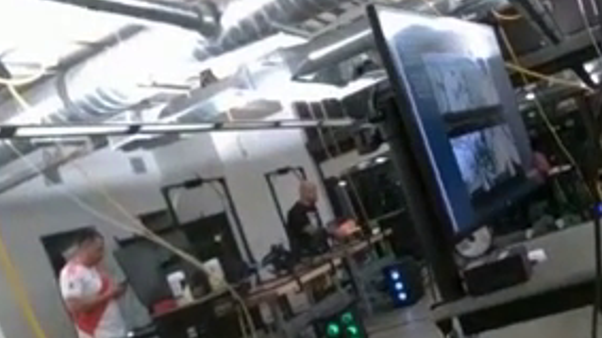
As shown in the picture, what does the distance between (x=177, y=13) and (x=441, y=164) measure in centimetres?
341.5

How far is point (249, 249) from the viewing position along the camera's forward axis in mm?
5075

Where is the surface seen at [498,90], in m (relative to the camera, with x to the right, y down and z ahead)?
(0.497, -0.196, 1.713)

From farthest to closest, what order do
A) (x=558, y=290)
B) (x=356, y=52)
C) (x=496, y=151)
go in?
1. (x=356, y=52)
2. (x=496, y=151)
3. (x=558, y=290)

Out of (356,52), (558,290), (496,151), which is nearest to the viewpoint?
(558,290)

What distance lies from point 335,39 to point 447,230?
13.706 feet

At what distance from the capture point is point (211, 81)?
17.509 ft

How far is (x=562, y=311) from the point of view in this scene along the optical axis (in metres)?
1.165

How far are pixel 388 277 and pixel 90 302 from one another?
204.9 centimetres

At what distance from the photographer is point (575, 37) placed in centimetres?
481.9

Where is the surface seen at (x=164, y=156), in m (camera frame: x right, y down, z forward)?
(-0.973, -0.074, 5.258)

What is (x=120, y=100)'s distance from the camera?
500.1 cm

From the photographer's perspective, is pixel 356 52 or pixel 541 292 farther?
pixel 356 52

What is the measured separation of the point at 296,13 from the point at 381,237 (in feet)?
5.499

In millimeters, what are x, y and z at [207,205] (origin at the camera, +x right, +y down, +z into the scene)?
(-669, 279, 5198)

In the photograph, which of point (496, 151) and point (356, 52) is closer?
point (496, 151)

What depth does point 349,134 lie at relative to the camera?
5.208m

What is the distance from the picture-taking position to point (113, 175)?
5.182 m

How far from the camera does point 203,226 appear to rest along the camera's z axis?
5131mm

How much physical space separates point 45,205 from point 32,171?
0.249 m

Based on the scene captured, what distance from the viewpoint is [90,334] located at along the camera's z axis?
15.220 feet

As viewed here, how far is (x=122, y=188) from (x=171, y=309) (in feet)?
3.223
